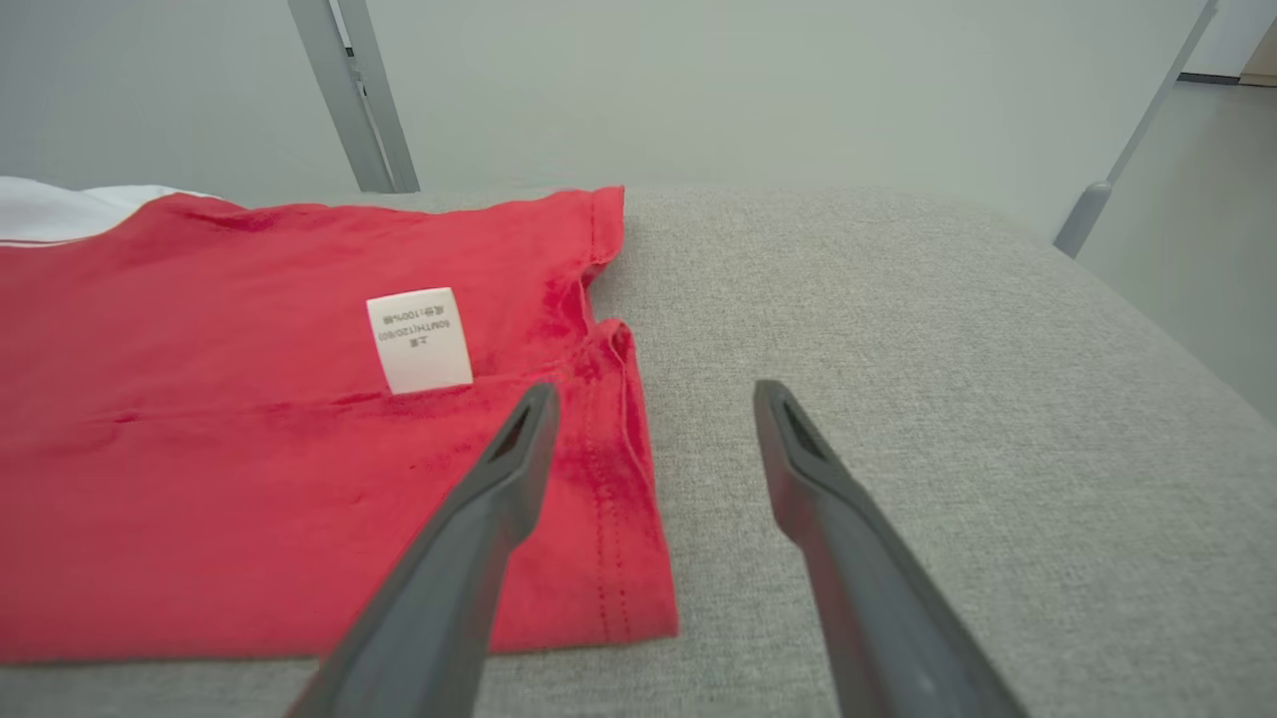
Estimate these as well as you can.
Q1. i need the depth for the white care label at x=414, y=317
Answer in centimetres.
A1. 15.6

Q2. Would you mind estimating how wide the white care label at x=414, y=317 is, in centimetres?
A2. 2.7

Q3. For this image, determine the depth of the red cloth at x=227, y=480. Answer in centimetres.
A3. 14.6

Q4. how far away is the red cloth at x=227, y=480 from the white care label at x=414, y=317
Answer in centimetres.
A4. 7.4

